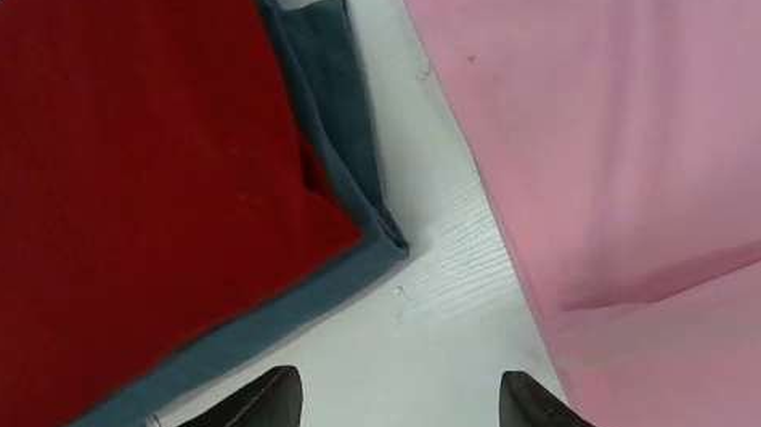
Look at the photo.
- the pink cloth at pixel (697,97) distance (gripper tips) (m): 0.221
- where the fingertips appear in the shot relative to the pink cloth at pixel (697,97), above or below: below
